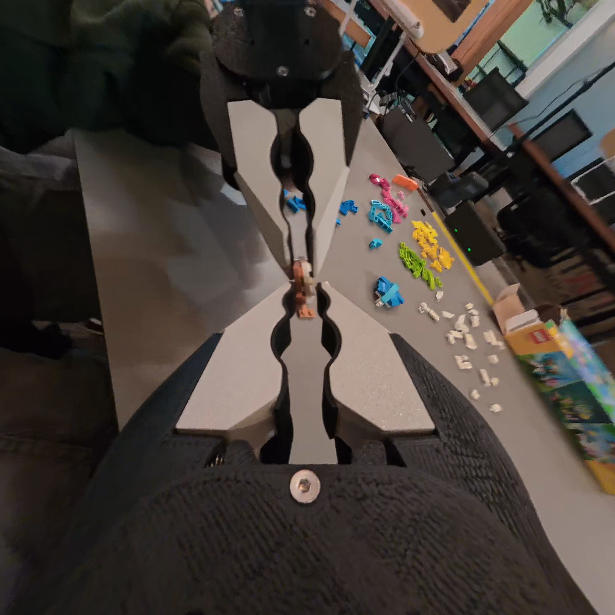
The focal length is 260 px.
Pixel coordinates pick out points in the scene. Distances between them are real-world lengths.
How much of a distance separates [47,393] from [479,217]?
0.688m

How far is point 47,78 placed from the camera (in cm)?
18.0

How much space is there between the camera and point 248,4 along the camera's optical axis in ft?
0.472

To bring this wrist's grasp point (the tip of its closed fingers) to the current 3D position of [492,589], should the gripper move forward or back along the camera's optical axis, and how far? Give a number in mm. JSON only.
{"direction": "back", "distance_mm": 115}

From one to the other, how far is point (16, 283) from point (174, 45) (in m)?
0.284

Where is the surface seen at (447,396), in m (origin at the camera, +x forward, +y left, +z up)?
(0.072, -0.039, -0.025)

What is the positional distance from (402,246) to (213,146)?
0.286m

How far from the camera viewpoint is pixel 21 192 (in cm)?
26.9

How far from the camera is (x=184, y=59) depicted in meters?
0.185

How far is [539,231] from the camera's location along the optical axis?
6.253ft

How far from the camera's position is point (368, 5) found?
1992 millimetres

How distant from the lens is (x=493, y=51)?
4547 mm

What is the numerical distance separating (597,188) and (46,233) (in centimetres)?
195.0

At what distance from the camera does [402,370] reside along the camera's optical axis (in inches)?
3.16

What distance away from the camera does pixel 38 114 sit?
0.197 metres

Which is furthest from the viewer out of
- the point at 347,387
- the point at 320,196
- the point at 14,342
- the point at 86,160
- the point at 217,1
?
the point at 14,342

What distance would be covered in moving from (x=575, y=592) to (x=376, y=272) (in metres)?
0.306

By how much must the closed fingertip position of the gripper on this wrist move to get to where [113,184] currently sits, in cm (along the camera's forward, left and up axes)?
(4.0, 14.5, 7.9)

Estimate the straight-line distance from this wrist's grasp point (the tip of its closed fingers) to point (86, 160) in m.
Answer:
0.193

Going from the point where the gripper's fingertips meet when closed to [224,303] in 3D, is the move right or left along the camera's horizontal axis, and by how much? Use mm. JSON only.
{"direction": "left", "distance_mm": 63}

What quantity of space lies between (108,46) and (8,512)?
0.298 metres

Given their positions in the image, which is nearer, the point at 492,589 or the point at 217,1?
the point at 492,589

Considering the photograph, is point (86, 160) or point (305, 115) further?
point (86, 160)

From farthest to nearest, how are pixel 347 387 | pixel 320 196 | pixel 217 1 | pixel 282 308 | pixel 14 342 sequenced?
pixel 14 342
pixel 217 1
pixel 320 196
pixel 282 308
pixel 347 387

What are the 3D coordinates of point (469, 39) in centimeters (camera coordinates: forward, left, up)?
(220.3, -138.2, 228.7)

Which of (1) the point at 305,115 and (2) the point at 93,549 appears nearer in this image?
(2) the point at 93,549

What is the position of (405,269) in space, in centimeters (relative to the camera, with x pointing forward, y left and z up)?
(37.5, -14.2, 5.6)
